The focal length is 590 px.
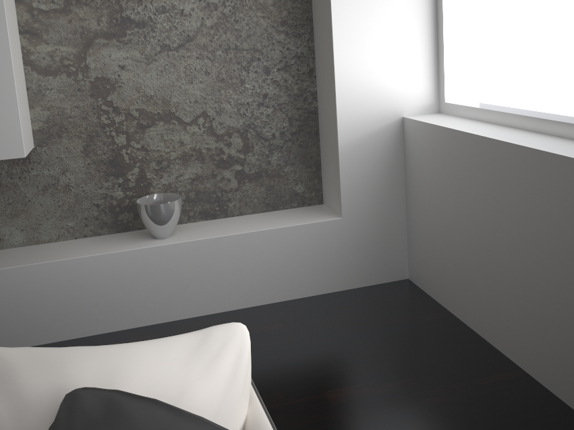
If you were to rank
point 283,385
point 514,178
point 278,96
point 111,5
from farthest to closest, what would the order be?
point 278,96
point 111,5
point 283,385
point 514,178

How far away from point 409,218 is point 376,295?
0.43 metres

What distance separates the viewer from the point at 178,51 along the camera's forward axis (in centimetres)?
287

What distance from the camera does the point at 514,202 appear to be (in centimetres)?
224

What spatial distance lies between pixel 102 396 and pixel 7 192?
2.22m

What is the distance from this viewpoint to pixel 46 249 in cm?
287

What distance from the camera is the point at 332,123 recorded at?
2.97 m

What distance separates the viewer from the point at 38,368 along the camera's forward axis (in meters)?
1.01

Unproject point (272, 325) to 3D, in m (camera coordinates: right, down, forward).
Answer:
(-0.07, 0.51, 2.84)

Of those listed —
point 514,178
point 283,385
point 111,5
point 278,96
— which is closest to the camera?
point 514,178

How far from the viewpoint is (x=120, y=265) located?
110 inches

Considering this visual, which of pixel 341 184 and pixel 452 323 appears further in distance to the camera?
pixel 341 184

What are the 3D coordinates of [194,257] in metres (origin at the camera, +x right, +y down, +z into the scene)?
(-0.44, 0.20, 2.89)

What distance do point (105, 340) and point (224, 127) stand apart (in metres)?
1.16

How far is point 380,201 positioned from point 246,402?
2.09 meters

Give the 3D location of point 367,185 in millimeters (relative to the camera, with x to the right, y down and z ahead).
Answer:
(412, -154, 3040)

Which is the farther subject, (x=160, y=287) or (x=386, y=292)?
(x=386, y=292)

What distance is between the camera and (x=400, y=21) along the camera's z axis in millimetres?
2854

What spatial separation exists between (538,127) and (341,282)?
1276 mm

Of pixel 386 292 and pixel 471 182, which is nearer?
pixel 471 182

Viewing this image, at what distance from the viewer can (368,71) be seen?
2877 mm

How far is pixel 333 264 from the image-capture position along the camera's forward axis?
10.2ft

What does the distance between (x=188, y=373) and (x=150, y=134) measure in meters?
2.07
